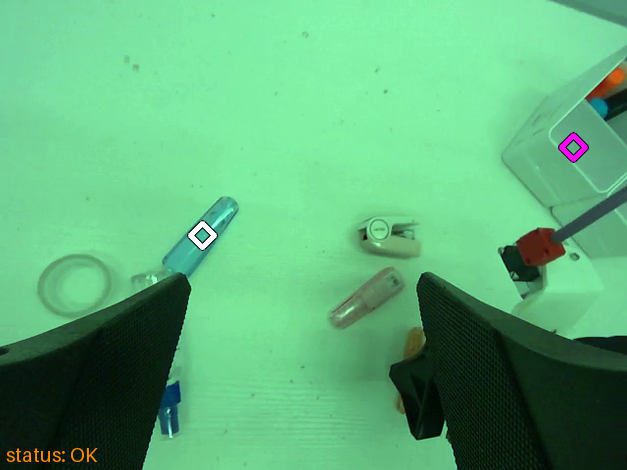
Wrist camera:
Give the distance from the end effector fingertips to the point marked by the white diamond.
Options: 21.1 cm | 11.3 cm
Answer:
21.1 cm
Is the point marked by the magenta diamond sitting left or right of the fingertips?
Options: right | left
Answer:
right
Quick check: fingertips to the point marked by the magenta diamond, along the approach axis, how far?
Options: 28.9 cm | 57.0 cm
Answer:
28.9 cm
